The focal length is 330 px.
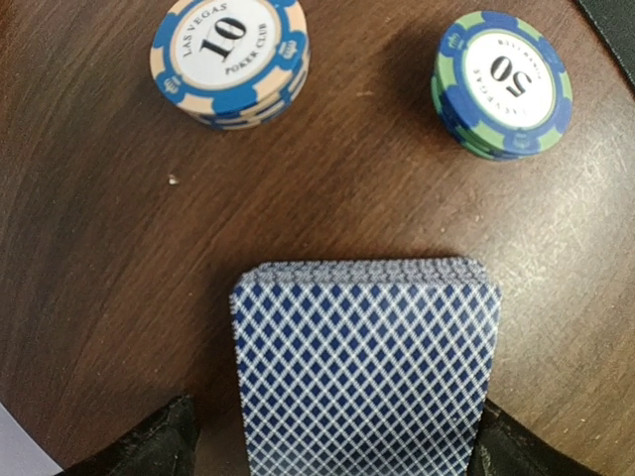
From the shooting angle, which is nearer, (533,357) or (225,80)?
(225,80)

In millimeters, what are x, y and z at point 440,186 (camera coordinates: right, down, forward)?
(31, -17, 87)

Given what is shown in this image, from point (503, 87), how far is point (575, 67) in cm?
5.1

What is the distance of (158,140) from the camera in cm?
8.6

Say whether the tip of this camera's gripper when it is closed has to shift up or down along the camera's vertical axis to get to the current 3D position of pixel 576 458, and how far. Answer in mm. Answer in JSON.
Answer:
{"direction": "down", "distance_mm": 41}

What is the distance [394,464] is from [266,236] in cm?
7.2

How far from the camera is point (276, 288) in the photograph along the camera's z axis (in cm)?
7.1

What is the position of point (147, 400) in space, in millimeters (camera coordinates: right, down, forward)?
(-62, 52, 96)

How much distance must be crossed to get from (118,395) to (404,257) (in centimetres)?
10.8

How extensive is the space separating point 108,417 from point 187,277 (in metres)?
0.07

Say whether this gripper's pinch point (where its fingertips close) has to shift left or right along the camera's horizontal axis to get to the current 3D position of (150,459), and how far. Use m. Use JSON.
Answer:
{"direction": "left", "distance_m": 0.045}

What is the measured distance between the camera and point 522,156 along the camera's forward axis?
7.2cm

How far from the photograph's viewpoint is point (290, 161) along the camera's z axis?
0.09 meters

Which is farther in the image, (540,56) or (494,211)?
(494,211)

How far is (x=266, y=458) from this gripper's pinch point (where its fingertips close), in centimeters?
2.3

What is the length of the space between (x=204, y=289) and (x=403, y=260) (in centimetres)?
5.6

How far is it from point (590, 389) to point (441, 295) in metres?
0.09

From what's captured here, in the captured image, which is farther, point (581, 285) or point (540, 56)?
point (581, 285)

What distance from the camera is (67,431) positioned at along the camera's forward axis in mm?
99

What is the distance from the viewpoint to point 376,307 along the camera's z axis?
0.07 metres

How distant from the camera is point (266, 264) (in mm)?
86

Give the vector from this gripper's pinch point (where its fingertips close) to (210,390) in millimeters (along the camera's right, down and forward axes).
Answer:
(-37, -8, 1)

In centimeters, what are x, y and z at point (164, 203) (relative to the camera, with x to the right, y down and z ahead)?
(-4.7, -1.3, 8.8)

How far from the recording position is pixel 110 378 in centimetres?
9.5

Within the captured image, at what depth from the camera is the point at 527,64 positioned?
66 millimetres
